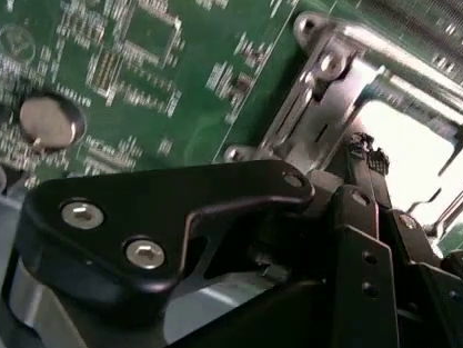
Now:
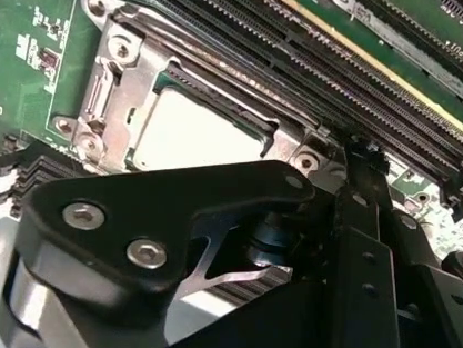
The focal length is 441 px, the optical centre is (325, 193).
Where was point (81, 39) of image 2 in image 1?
[281, 62]
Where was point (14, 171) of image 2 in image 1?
hidden
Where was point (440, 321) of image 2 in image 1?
on the gripper
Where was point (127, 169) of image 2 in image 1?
hidden
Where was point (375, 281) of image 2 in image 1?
on the gripper
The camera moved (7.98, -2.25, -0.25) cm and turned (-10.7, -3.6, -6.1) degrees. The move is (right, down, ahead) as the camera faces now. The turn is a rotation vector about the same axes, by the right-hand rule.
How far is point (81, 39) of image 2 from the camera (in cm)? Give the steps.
Match in image 1: (281, 62)
Lens distortion: small
Corrected for the turn = (281, 62) rotated by (10.7, 3.6, 6.1) degrees = (326, -36)
Parallax in x = 326 - 81 = 245 px
Pixels from centre = 326 - 325 = 1 px
Depth = (focal length × move right - pixels from centre × move ahead) / parallax = (441 × 7.98 - 1 × (-0.25)) / 245 = (3519.18 - (-0.25)) / 245 = 3519.43 / 245 = 14.4 cm
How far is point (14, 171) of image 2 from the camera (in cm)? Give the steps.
Match in image 1: hidden, so can't triangulate
Depth ≈ 17.1 cm
